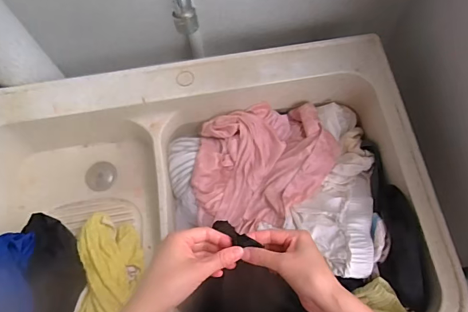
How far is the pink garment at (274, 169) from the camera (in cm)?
79.2
